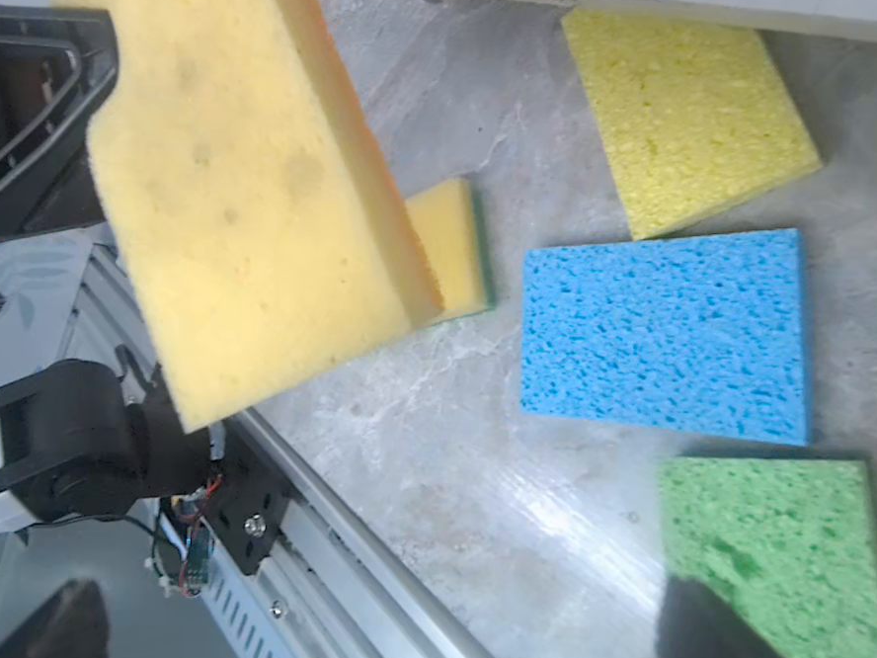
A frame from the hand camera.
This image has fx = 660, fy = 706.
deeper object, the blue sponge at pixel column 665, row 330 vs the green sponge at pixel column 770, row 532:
the blue sponge
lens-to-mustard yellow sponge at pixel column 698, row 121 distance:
0.294m
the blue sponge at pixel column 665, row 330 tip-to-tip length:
0.119m
